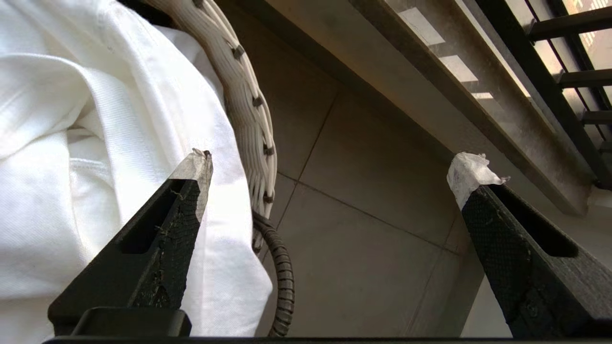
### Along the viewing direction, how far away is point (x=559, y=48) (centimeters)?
43.9

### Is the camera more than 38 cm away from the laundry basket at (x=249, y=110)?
no

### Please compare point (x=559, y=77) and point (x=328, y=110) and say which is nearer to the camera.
point (x=559, y=77)

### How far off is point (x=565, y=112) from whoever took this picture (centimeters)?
53.1

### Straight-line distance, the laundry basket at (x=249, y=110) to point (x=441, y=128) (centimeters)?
54.6

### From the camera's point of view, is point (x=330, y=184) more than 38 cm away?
yes

